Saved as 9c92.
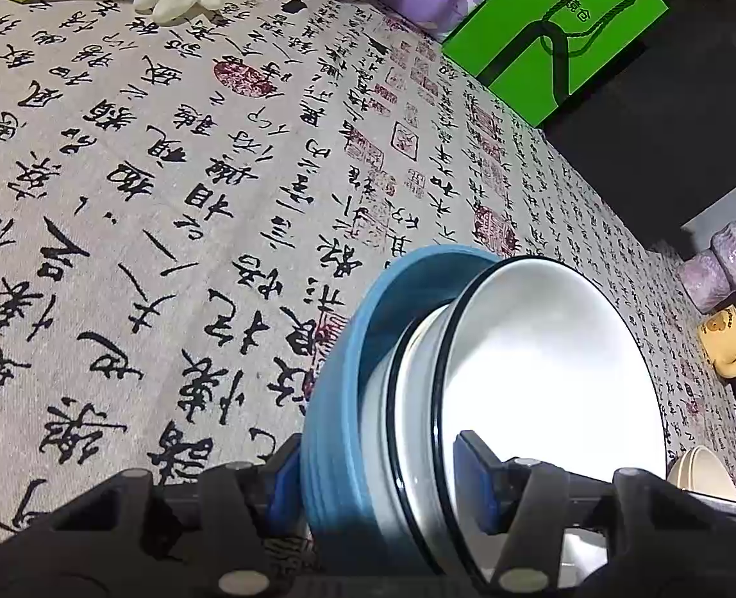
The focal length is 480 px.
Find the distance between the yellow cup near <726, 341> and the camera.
0.645 metres.
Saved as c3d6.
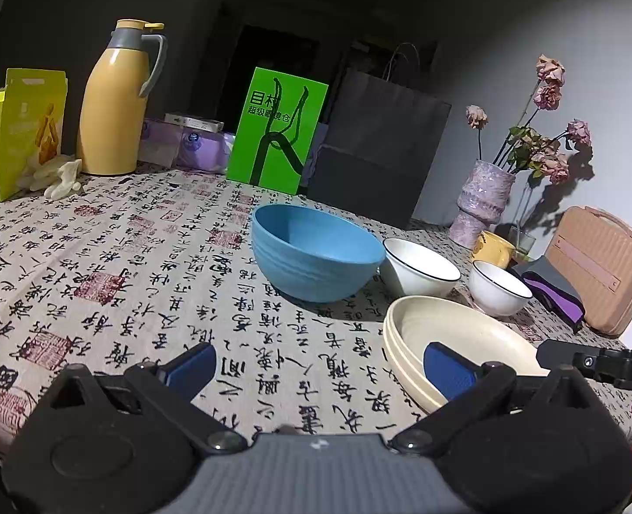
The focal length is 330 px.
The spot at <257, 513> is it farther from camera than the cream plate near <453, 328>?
Nope.
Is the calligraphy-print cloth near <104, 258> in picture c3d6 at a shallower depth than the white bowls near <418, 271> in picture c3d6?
Yep.
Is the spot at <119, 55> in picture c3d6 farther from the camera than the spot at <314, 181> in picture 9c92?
Yep.
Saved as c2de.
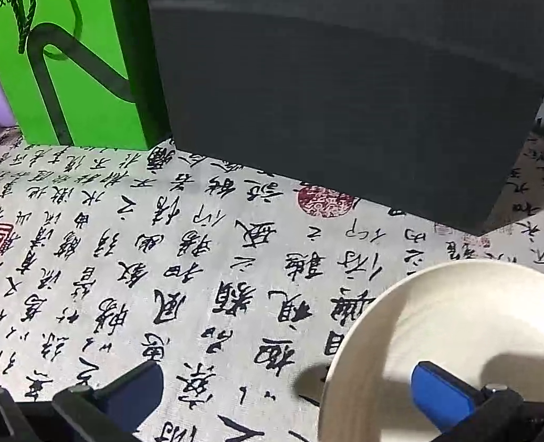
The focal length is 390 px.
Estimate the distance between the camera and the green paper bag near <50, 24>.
0.263 metres.
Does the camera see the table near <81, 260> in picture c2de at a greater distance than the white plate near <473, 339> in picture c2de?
Yep.
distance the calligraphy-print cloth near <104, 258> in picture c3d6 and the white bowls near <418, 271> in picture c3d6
0.364 metres.
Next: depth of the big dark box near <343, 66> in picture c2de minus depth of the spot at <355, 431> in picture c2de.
0.050 metres.
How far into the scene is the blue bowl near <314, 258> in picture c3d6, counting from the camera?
0.292 metres.
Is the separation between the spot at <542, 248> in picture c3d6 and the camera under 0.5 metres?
Nope.
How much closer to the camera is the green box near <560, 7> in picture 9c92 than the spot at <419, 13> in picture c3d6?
2.032 metres.
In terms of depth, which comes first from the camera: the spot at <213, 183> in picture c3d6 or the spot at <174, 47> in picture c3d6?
The spot at <213, 183> in picture c3d6.
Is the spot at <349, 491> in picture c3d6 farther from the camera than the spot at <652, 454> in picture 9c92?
Nope.
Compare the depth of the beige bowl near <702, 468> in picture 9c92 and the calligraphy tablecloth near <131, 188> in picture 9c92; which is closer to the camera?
The calligraphy tablecloth.
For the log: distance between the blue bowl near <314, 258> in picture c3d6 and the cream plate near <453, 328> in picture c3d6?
0.202 metres.
